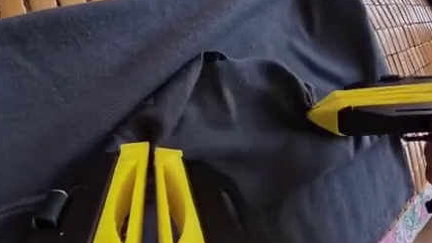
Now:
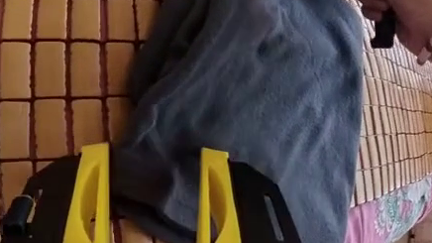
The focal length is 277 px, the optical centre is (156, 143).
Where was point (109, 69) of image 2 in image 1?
out of view
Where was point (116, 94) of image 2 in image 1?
out of view
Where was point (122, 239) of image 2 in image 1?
out of view
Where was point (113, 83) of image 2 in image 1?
out of view
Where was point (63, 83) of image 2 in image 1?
out of view
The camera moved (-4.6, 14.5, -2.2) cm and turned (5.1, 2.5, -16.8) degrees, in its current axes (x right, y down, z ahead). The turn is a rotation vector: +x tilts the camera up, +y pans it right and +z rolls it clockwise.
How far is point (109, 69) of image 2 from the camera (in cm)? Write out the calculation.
Same point in image 1: out of view, so can't triangulate
Depth by eye: about 19.8 cm
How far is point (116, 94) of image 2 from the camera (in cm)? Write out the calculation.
Same point in image 1: out of view, so can't triangulate
Depth by eye: about 19.8 cm
